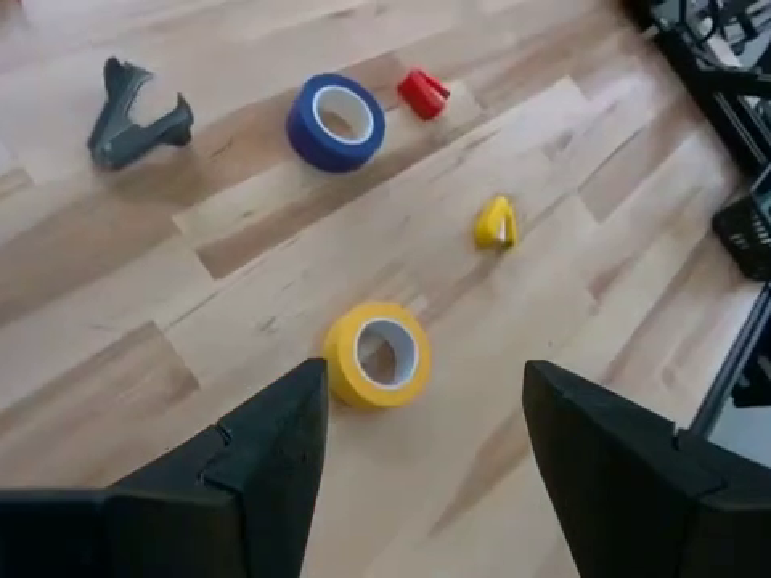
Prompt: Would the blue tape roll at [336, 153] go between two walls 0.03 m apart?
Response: no

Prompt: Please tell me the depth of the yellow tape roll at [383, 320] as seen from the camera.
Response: 0.318 m

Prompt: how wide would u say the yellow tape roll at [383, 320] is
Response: 0.065 m

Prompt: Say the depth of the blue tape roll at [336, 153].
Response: 0.341 m

